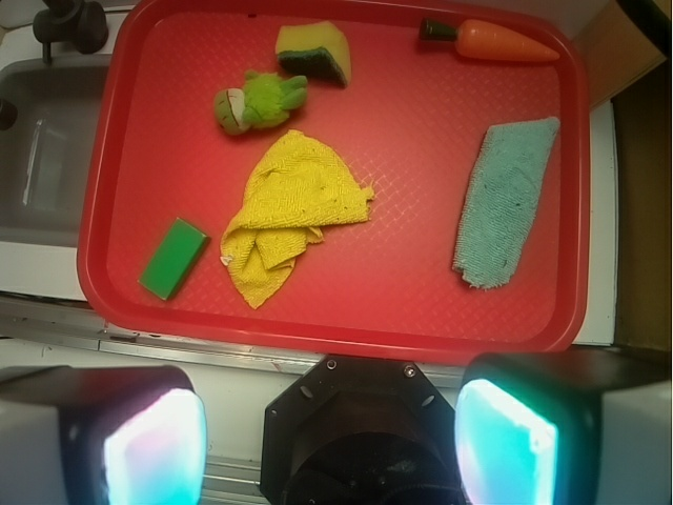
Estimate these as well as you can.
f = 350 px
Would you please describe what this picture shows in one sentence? A red tray holding a toy carrot, a sponge, a small green plush toy, a green block and some cloths is seen from above, with a grey sink to its left and parts of a robot gripper at the bottom.
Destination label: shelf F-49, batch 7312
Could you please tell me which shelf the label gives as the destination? The label gives shelf F-49 as the destination.
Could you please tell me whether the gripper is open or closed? The gripper is open.
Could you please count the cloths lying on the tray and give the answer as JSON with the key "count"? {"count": 2}
What is the depth value of the surface at (655, 144)? No need to be exact. It's about 25 cm away.
